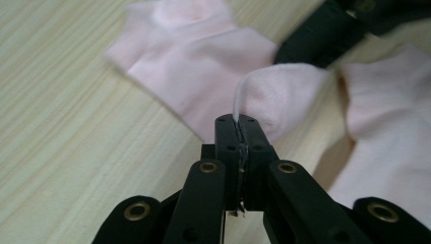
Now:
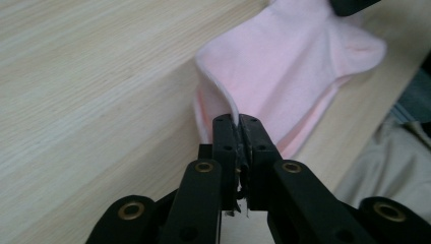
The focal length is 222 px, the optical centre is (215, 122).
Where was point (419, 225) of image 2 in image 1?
on the gripper
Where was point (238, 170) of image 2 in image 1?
on the gripper
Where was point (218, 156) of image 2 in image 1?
on the gripper
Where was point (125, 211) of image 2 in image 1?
on the gripper
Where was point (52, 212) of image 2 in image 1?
out of view
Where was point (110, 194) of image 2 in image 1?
out of view
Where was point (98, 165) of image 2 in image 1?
out of view
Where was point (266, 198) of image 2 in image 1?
on the gripper
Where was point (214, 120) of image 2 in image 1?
on the gripper
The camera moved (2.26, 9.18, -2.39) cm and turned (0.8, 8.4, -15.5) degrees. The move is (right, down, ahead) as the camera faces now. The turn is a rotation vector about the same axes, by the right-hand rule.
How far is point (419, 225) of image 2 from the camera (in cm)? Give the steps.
Same point in image 1: it moves with the camera, so can't triangulate
Depth by eye ≈ 5.3 cm
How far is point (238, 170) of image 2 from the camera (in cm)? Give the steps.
Same point in image 1: it moves with the camera, so can't triangulate
Depth by eye ≈ 8.2 cm
